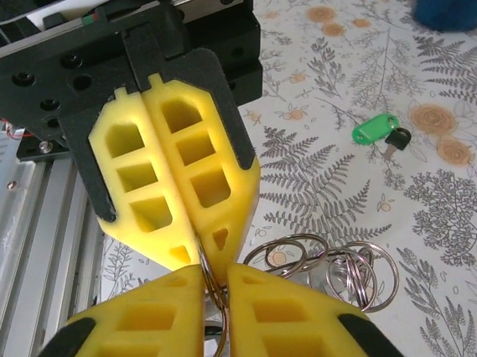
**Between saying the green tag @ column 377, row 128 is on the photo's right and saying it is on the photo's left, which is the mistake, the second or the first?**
the second

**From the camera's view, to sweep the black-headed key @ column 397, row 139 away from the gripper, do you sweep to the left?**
no

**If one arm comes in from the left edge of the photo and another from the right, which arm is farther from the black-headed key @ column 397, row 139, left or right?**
left

